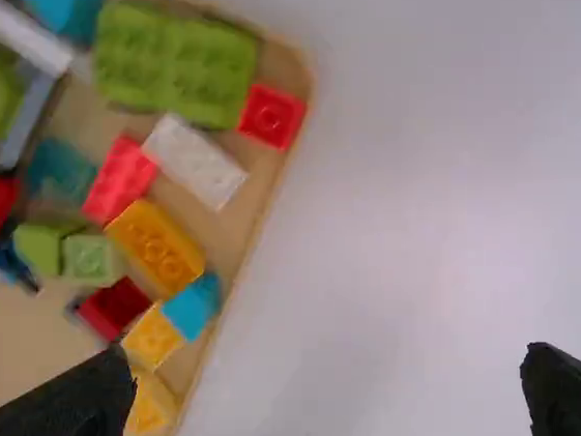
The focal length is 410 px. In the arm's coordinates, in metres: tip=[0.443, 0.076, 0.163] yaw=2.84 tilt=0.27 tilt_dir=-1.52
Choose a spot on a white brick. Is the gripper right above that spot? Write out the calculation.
White brick: at (195, 161)
Going straight down, the gripper lands at: (354, 216)
Offset right in the image ≈ -0.102 m
Offset up in the image ≈ 0.039 m
Image right, in the arm's axes = (cos(yaw), sin(yaw)) = (cos(2.84), sin(2.84)) = (-0.955, 0.297)
Image up, in the arm's axes = (-sin(yaw), cos(yaw)) = (-0.297, -0.955)
Move = offset right × image right + offset up × image up = -0.102 × (-0.955, 0.297) + 0.039 × (-0.297, -0.955) = (0.086, -0.068) m
New position = tip + move = (0.443, 0.076) + (0.086, -0.068) = (0.529, 0.008) m
Distance to move = √(0.086² + (-0.068)²) = 0.110 m
Lined up (within 0.02 m)? 0.110 ≥ 0.02, so no
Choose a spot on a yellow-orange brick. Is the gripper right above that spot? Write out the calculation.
Yellow-orange brick: at (157, 245)
Going straight down, the gripper lands at: (354, 216)
Offset right in the image ≈ -0.130 m
Offset up in the image ≈ -0.016 m
Image right, in the arm's axes = (cos(yaw), sin(yaw)) = (cos(2.84), sin(2.84)) = (-0.955, 0.297)
Image up, in the arm's axes = (-sin(yaw), cos(yaw)) = (-0.297, -0.955)
Move = offset right × image right + offset up × image up = -0.130 × (-0.955, 0.297) + (-0.016) × (-0.297, -0.955) = (0.129, -0.023) m
New position = tip + move = (0.443, 0.076) + (0.129, -0.023) = (0.572, 0.053) m
Distance to move = √(0.129² + (-0.023)²) = 0.131 m
Lined up (within 0.02 m)? 0.131 ≥ 0.02, so no
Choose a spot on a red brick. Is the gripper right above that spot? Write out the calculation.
Red brick: at (271, 116)
Going straight down, the gripper lands at: (354, 216)
Offset right in the image ≈ -0.049 m
Offset up in the image ≈ 0.066 m
Image right, in the arm's axes = (cos(yaw), sin(yaw)) = (cos(2.84), sin(2.84)) = (-0.955, 0.297)
Image up, in the arm's axes = (-sin(yaw), cos(yaw)) = (-0.297, -0.955)
Move = offset right × image right + offset up × image up = -0.049 × (-0.955, 0.297) + 0.066 × (-0.297, -0.955) = (0.027, -0.078) m
New position = tip + move = (0.443, 0.076) + (0.027, -0.078) = (0.470, -0.002) m
Distance to move = √(0.027² + (-0.078)²) = 0.083 m
Lined up (within 0.02 m)? 0.083 ≥ 0.02, so no
